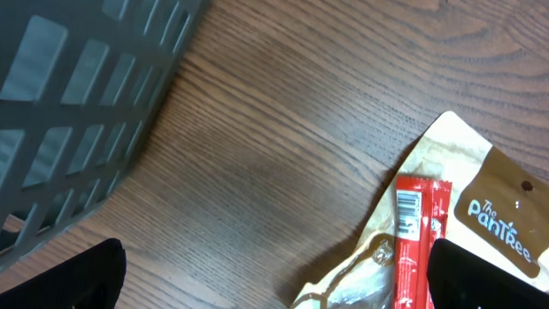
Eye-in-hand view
Query: How far would I have to move to get from the surface at (x=336, y=110) to the surface at (x=445, y=202) in a straight line? No need to be exact.
Result: Roughly 10 centimetres.
Query: Of the surface at (x=81, y=157) and the surface at (x=262, y=226), which one is farther from the camera?
Result: The surface at (x=262, y=226).
Query: Not the pixel distance, the real one: how far is the surface at (x=262, y=226) from the surface at (x=91, y=288)? No need to be exact.
Result: Roughly 16 centimetres.
Query: Where along the depth axis is the surface at (x=523, y=70), counting from the camera? No need to be exact.
Result: Roughly 21 centimetres.
Query: Which has more distance from the camera: the surface at (x=171, y=48) or the surface at (x=91, y=288)?
Result: The surface at (x=171, y=48).
